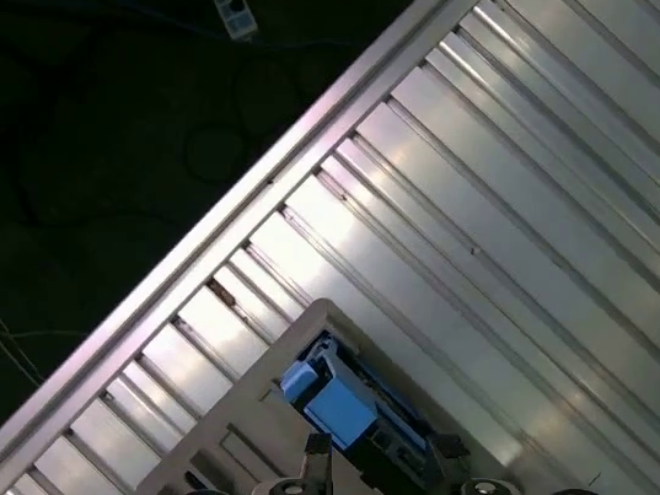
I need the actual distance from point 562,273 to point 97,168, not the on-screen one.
3.9 ft

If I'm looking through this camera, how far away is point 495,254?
1.2 ft

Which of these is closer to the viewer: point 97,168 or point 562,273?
point 562,273

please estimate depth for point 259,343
1.2 ft

